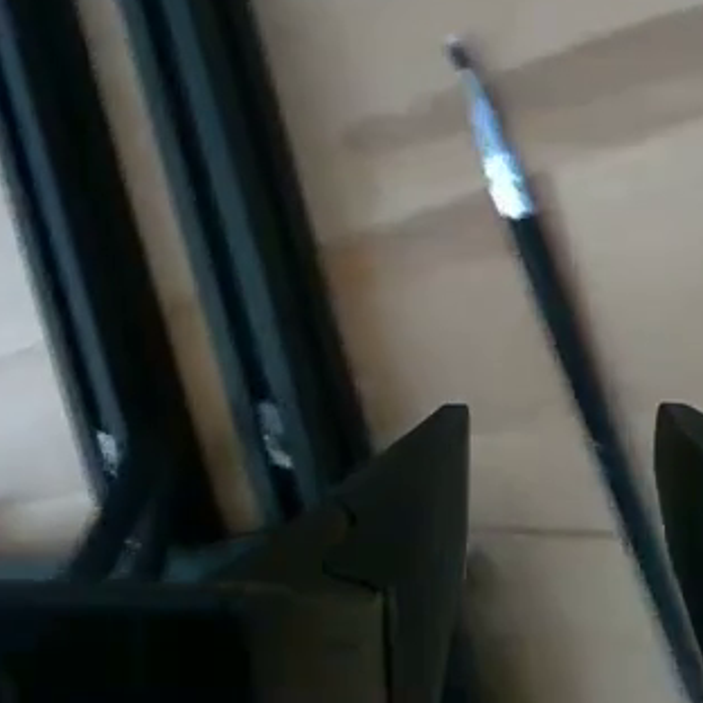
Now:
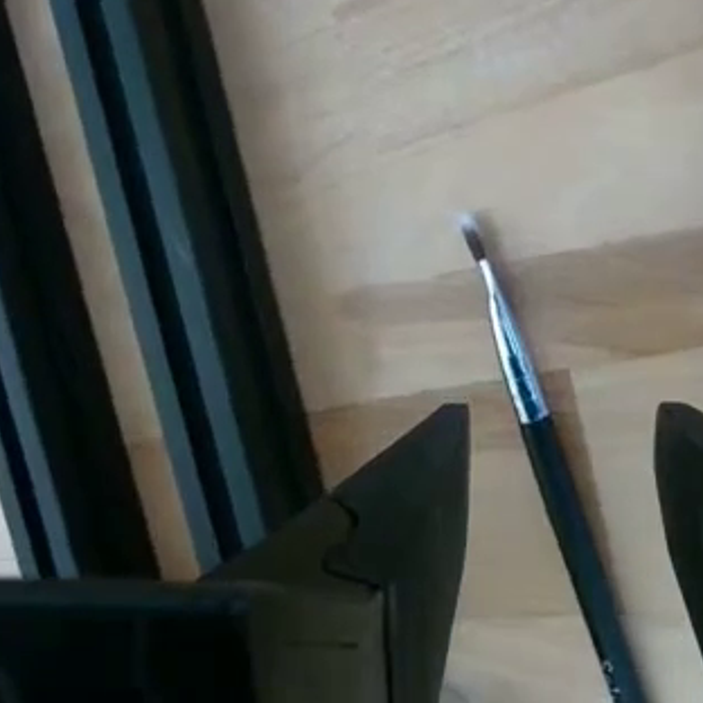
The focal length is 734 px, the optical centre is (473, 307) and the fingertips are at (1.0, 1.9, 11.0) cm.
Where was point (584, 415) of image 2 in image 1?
[568, 208]
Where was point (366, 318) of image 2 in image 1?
[367, 148]
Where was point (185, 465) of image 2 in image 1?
[216, 318]
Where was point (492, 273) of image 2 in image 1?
[479, 85]
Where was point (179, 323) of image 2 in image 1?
[209, 186]
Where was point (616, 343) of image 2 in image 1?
[595, 137]
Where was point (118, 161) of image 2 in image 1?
[150, 29]
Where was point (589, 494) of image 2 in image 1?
[573, 286]
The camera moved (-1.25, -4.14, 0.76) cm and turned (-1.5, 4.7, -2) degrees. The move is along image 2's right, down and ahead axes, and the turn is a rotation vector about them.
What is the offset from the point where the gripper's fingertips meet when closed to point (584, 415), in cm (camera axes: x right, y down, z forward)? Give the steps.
Match in image 1: (568, 208)
Lens distortion: small
With the camera's turn undone = (568, 208) rotated by (1.5, -4.7, 2) degrees = (511, 191)
Parallax in y = 191 - 415 = -224 px
Pixels from centre = 191 - 307 = -116 px
Depth = (focal length * move down - pixels from centre * move ahead) / parallax = (734 * (-4.14) - (-116) * 0.76) / (-224) = (-3038.76 - (-88.16)) / (-224) = -2950.6 / (-224) = 13.2 cm
Right of the camera = (x - centre x) * depth / focal length = (584 - 473) * 13.2 / 734 = 2.0 cm
Down from the camera = (y - centre y) * depth / focal length = (415 - 307) * 13.2 / 734 = 1.9 cm
From the fingertips = (right, down, depth) - fingertips = (2.0, 1.9, 13.2) - (1.0, 1.9, 11.0) = (1.0, 0.0, 2.2) cm
Between the fingers? no
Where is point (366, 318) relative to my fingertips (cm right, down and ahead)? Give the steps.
Match in image 1: (367, 148)
Lens distortion: small
With the camera's turn undone = (367, 148) rotated by (1.5, -4.7, 2) degrees = (310, 120)
Parallax in y = 120 - 318 = -198 px
Pixels from centre = 120 - 307 = -187 px
Depth = (focal length * move down - pixels from centre * move ahead) / parallax = (734 * (-4.14) - (-187) * 0.76) / (-198) = (-3038.76 - (-142.12)) / (-198) = -2896.64 / (-198) = 14.6 cm
Right of the camera = (x - centre x) * depth / focal length = (366 - 473) * 14.6 / 734 = -2.1 cm
Down from the camera = (y - centre y) * depth / focal length = (318 - 307) * 14.6 / 734 = 0.2 cm
From the fingertips = (right, down, depth) - fingertips = (-2.1, 0.2, 14.6) - (1.0, 1.9, 11.0) = (-3.1, -1.7, 3.6) cm
Between the fingers? no
